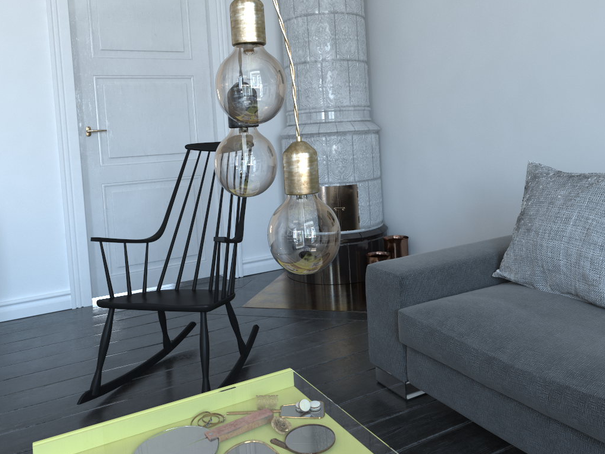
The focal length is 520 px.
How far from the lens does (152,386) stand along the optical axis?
2.29m

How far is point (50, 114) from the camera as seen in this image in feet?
10.6

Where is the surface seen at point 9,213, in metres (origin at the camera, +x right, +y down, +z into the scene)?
(-1.78, -0.08, 3.21)

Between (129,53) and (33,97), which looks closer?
(33,97)

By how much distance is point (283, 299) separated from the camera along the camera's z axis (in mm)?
3352

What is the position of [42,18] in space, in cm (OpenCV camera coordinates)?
(-161, -129, 313)

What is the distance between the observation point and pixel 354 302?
3.19 m

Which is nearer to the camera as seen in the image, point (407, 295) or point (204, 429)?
point (407, 295)

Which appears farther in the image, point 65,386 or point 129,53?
point 129,53

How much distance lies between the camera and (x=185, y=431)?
983 centimetres

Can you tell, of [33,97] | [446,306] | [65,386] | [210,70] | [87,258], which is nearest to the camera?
[446,306]

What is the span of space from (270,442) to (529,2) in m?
9.56

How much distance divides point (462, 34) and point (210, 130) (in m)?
1.85

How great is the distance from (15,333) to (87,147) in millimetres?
1189

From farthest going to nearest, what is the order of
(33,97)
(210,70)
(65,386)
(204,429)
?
(204,429) > (210,70) > (33,97) > (65,386)

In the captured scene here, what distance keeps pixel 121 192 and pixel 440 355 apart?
2.53m

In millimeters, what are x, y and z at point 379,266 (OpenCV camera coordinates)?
(298, 150, 2067)

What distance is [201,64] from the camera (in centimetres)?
368

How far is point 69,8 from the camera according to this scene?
3.24m

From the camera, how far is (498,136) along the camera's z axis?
9.39 ft

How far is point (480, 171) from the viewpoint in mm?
3019

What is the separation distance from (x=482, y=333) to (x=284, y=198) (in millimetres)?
2560

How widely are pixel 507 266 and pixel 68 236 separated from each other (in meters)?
2.62
